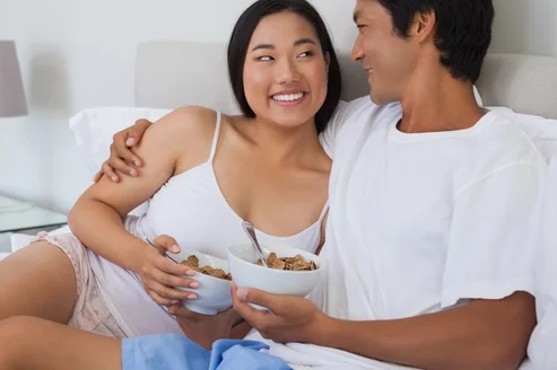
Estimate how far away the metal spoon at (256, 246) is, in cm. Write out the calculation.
Opposite edges: (244, 220), (267, 267)
Real size across the view: about 9.0 cm
Size in pixels = sqrt((267 - 244)^2 + (267 - 220)^2) = 52 px
Focal length: about 800 px
Distance = focal length * real size / size in pixels = 800 * 9.0 / 52 = 138.5 cm
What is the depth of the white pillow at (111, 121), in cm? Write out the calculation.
Opposite edges: (91, 176), (170, 109)
Real size across the view: about 27.6 cm
Size in pixels = sqrt((170 - 91)^2 + (176 - 109)^2) = 104 px
Distance = focal length * real size / size in pixels = 800 * 27.6 / 104 = 212.3 cm
